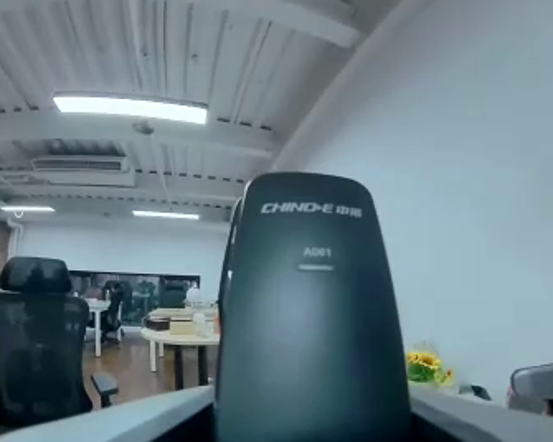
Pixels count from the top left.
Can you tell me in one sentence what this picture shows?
It shows an office with white walls and a white ceiling, with a dark, rounded device standing close to the camera in front of desks and chairs.

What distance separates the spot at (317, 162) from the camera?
2.15 m

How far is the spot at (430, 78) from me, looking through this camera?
1.02 m

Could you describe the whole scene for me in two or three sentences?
A dark device with light lettering fills the middle of the view, standing in front of a bright office. On the left are a black office chair, some tables and more chairs further back, under a white ceiling with long lights. On the right is a plain pale wall, with some yellow flowers low down in front of it.

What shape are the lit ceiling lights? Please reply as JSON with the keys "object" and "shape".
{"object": "ceiling lights", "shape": "long rectangle"}

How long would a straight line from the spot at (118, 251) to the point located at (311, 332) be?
5.16 m

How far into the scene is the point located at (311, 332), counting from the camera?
0.07 m

